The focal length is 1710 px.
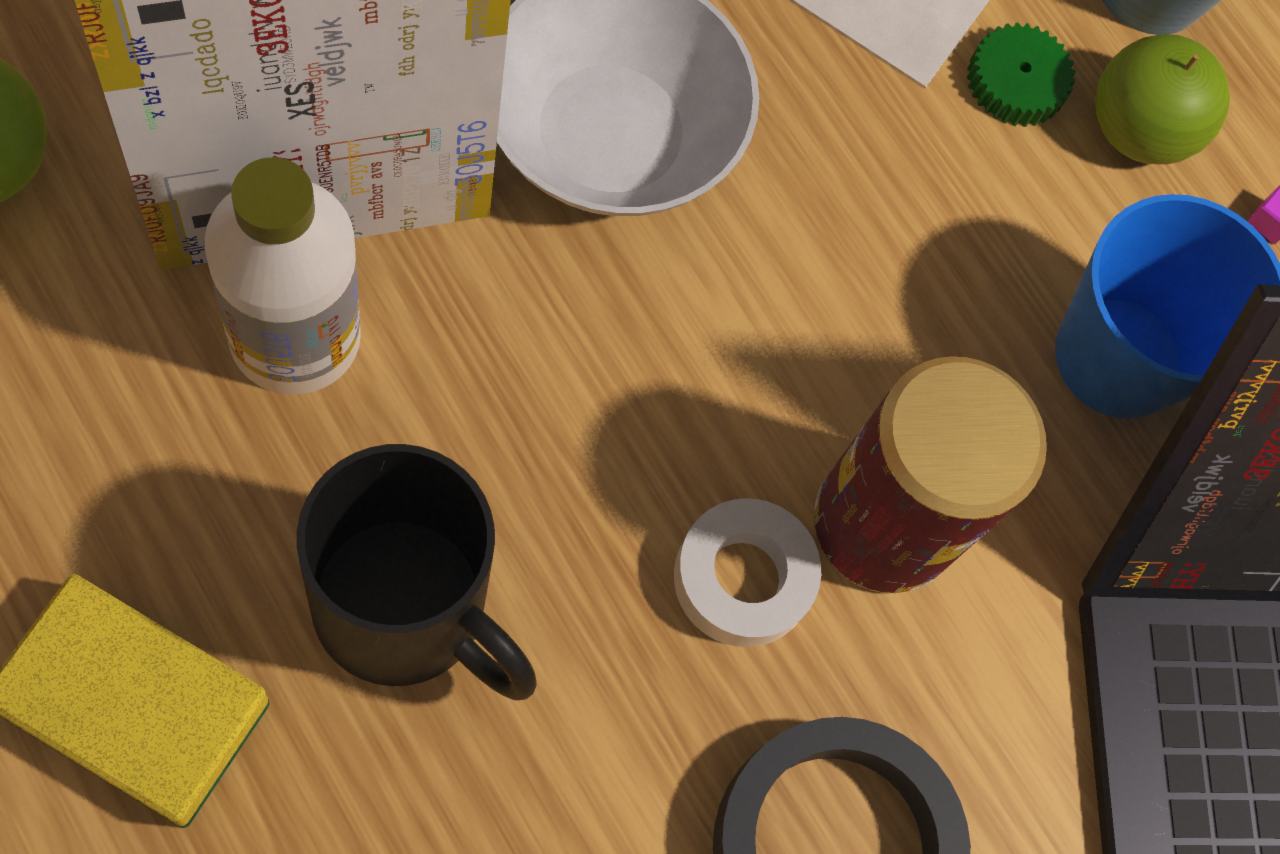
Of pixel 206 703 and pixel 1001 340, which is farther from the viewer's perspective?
pixel 1001 340

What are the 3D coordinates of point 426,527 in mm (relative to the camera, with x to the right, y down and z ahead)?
(-92, 43, 736)

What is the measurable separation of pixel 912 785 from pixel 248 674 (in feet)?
0.914

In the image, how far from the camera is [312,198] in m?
0.639

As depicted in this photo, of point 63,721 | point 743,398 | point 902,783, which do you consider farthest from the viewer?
point 743,398

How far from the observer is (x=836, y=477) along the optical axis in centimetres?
72.2

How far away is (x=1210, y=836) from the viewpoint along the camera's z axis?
72.5 centimetres

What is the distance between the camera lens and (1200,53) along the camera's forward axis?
0.809 metres

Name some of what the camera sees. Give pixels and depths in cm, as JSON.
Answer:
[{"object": "bottle", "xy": [285, 278], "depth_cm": 65.8}, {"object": "sponge", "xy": [129, 700], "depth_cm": 67.5}]

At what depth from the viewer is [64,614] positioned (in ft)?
2.241

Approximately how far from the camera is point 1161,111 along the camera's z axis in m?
0.802

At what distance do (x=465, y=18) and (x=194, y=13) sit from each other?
0.327 feet

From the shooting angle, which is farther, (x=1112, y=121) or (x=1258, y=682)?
(x=1112, y=121)

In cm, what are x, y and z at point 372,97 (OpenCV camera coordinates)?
(-10.5, -12.9, 67.0)

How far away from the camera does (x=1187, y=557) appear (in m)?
0.733

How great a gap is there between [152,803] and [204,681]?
50mm

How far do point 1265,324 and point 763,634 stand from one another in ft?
0.784

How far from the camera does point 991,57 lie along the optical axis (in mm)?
843
